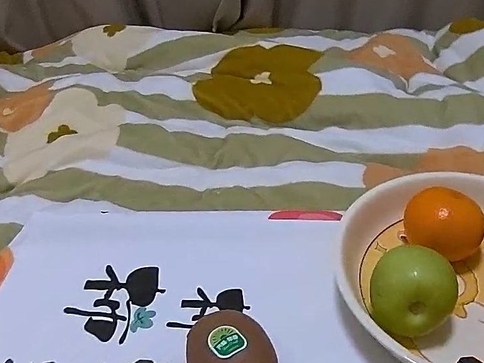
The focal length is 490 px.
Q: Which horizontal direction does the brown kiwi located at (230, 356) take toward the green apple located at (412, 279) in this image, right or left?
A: right
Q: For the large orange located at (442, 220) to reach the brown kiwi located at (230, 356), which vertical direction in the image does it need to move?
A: down
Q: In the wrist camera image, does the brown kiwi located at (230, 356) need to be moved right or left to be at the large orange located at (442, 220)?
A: right
